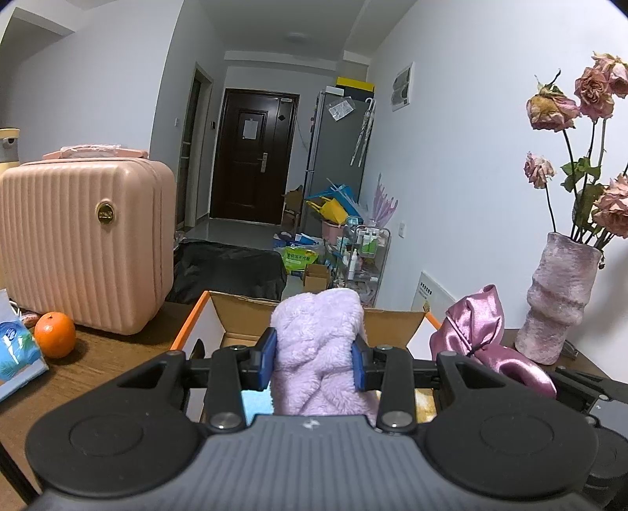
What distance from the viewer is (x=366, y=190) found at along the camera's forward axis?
2.630m

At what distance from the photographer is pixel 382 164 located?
7.341 ft

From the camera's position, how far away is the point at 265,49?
340.4cm

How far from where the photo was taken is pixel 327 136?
2.664 meters

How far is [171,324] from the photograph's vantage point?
40.2 centimetres

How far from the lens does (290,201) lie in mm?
4296

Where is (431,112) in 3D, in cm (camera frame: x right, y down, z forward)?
(67.8, -85.0, 141.5)

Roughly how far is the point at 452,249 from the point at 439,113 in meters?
0.765

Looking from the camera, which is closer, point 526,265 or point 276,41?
point 526,265

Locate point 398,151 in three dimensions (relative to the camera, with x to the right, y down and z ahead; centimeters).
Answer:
(60.8, -78.0, 191.5)

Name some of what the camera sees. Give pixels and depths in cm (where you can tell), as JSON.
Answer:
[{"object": "fluffy lilac cloth", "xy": [320, 346], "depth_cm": 13.0}, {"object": "dark door", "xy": [251, 165], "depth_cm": 435.9}, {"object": "brown bench", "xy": [98, 366], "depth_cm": 27.4}, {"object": "pink ribbed case", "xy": [86, 244], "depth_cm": 28.1}, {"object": "blue printed pack", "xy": [18, 350]}, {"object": "pink textured vase", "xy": [557, 299], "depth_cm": 37.5}]

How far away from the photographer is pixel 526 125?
2.334ft

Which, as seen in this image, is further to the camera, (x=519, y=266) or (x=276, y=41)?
(x=276, y=41)

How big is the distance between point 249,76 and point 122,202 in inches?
180.80

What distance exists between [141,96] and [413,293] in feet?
8.623

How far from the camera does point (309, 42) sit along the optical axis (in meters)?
3.059

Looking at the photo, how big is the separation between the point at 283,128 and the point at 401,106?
2.772 m

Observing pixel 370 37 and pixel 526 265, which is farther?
pixel 370 37
